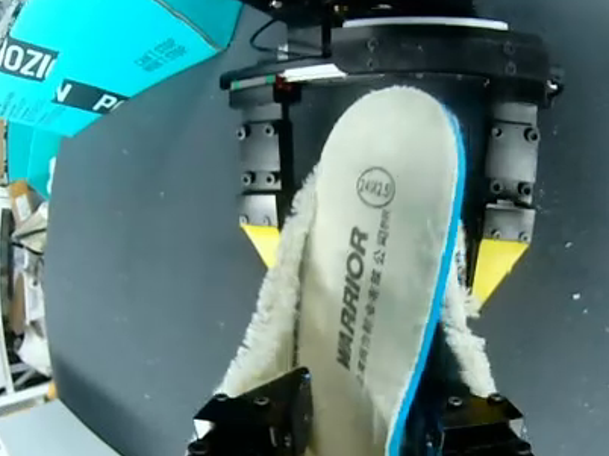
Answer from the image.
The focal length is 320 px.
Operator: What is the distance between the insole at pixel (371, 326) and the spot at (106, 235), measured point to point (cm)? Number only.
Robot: 26.8
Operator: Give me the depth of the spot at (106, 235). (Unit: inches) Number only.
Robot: 10.3
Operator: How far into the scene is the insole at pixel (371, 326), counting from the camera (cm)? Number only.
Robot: 9.6
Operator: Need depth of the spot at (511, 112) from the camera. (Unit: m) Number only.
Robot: 0.093
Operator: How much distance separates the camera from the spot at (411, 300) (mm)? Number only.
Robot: 87
